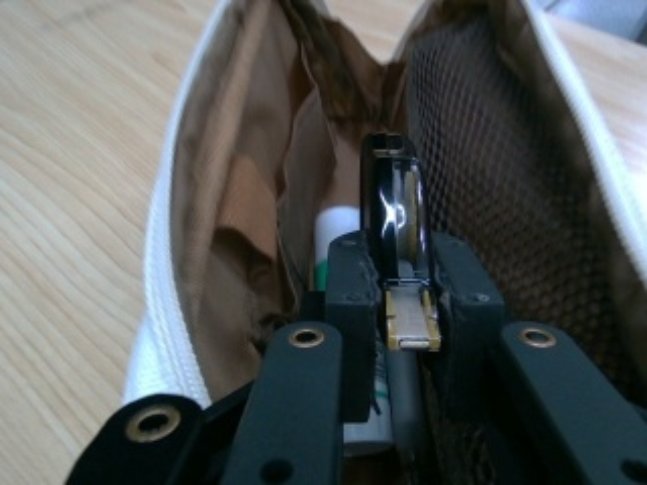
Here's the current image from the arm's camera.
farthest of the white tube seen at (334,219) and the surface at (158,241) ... white tube seen at (334,219)
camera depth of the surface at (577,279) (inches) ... 4.0
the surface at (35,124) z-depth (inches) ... 10.9
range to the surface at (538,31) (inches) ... 4.5
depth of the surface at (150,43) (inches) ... 12.9
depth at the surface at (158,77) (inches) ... 11.8
